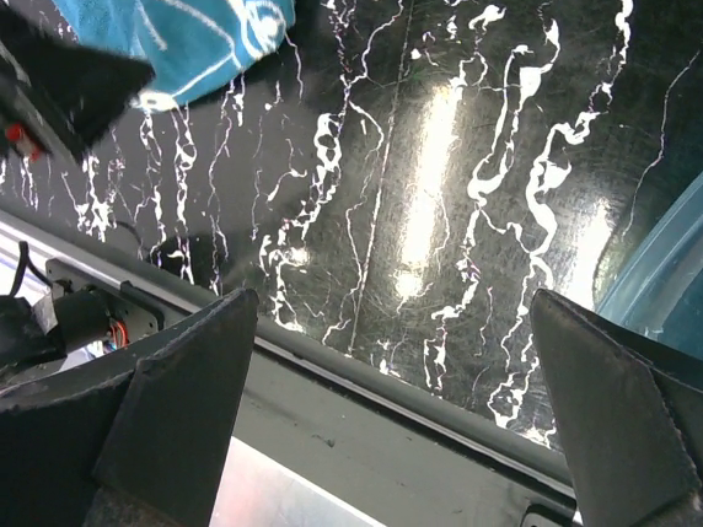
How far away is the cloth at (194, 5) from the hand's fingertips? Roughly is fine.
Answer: 0.30 m
